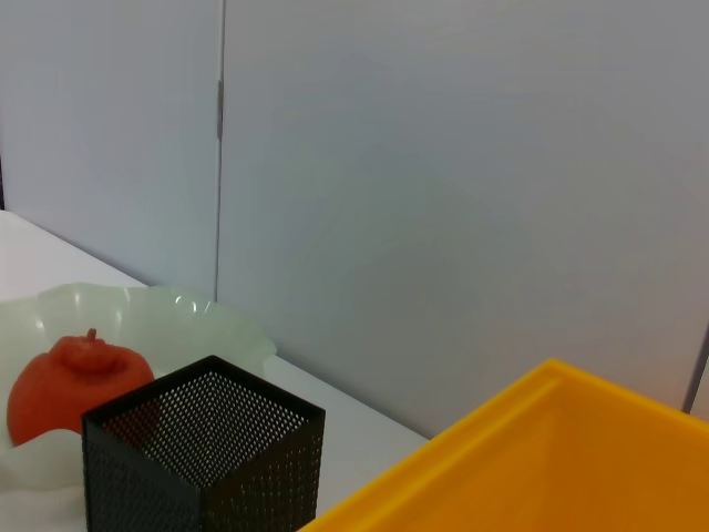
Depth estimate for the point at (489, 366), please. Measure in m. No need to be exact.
0.45 metres from the camera.
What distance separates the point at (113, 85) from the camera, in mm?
649 millimetres, roughly.
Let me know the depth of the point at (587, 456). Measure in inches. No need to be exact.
13 inches from the camera.
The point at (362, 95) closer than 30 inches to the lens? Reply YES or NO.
YES
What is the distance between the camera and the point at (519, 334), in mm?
The depth is 427 millimetres.
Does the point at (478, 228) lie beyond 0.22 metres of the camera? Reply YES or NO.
YES
